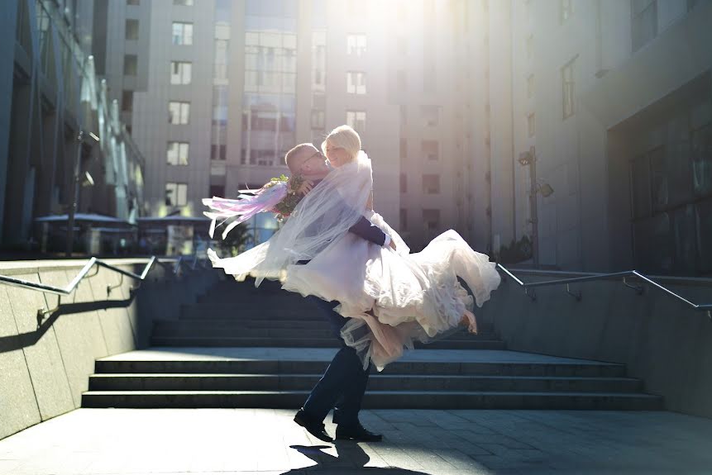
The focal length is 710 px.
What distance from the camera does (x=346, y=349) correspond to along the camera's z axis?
15.3 feet

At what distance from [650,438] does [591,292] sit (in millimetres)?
4007

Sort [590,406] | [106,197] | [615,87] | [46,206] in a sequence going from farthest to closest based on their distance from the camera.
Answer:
[106,197] → [46,206] → [615,87] → [590,406]

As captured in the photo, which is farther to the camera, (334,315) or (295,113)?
(295,113)

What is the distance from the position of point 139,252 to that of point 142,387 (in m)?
31.4

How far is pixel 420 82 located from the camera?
52.1m

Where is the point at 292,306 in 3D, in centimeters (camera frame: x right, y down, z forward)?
(-119, 130, 1333)

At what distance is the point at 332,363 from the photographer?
4685 mm

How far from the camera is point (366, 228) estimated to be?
4617mm

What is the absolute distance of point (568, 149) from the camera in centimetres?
2305

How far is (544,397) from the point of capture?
24.1ft

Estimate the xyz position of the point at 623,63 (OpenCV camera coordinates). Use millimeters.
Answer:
(6707, -4368, 17735)

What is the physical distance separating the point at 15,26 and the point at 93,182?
623 inches

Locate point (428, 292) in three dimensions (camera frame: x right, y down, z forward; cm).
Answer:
(46, 35, 448)

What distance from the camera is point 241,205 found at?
16.4 feet

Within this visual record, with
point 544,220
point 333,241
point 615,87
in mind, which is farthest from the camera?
point 544,220

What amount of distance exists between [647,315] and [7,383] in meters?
6.49

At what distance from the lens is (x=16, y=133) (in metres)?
27.5

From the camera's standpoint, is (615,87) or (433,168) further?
(433,168)

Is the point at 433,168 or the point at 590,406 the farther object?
the point at 433,168

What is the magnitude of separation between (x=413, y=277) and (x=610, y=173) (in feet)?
54.6

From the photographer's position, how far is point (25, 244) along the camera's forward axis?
88.1 ft

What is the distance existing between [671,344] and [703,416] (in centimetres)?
91
